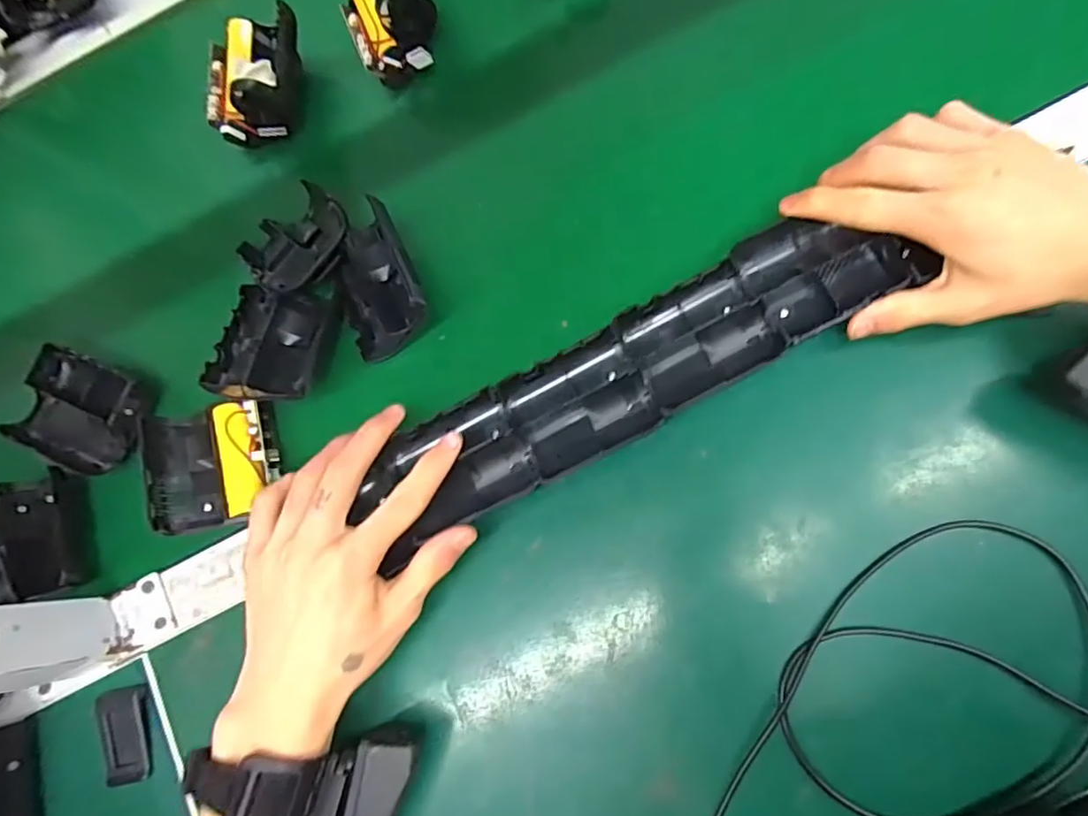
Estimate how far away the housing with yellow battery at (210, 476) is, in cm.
34.9
